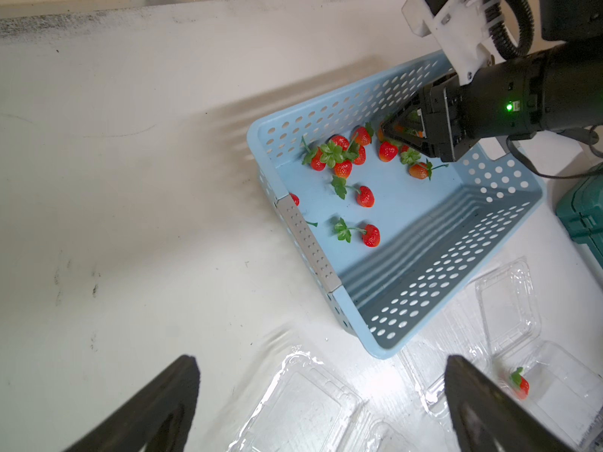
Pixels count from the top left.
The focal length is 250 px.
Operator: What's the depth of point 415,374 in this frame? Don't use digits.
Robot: Twenty-eight centimetres
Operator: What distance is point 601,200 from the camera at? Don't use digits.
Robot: Thirty-four centimetres
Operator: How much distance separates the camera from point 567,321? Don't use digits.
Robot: Thirty-four centimetres
